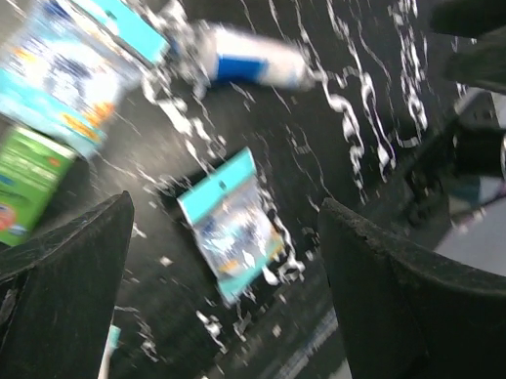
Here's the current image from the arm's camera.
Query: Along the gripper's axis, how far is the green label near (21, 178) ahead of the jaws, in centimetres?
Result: 3.9 centimetres
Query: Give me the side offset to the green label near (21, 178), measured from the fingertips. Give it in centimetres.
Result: Left by 10.9 centimetres
